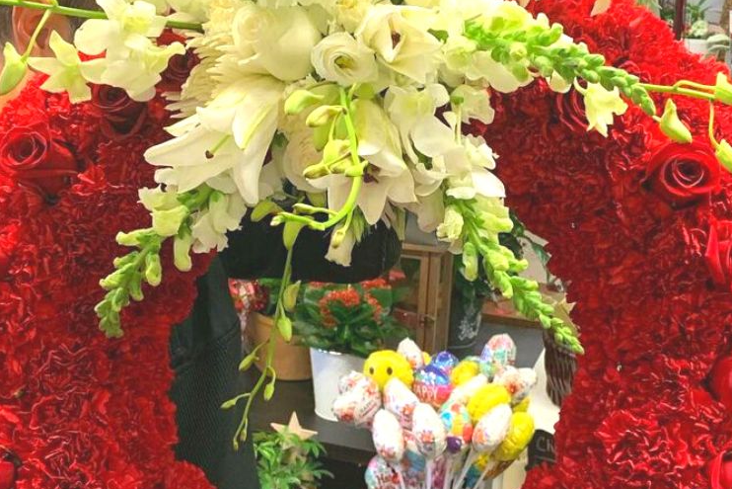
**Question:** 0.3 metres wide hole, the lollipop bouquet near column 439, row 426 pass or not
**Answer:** Yep

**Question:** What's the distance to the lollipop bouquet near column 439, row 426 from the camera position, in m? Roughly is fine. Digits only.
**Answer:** 2.0

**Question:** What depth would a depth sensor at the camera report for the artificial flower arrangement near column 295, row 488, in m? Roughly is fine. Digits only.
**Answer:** 2.3

